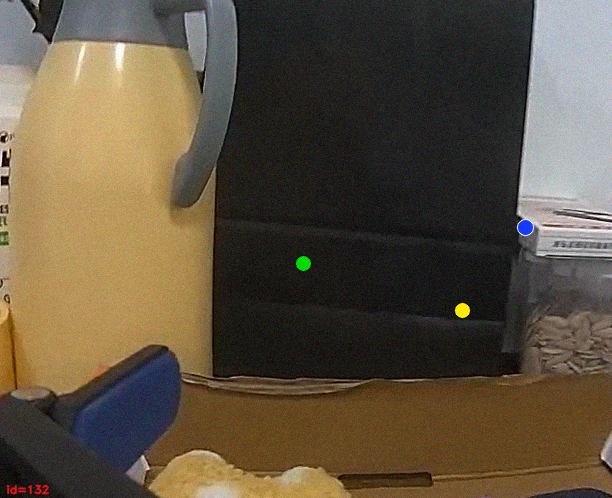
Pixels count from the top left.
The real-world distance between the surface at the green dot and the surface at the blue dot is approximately 17.2 cm.
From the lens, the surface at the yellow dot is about 53.4 cm away.
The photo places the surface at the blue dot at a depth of 50.5 cm.
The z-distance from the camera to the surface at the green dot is 54.1 cm.
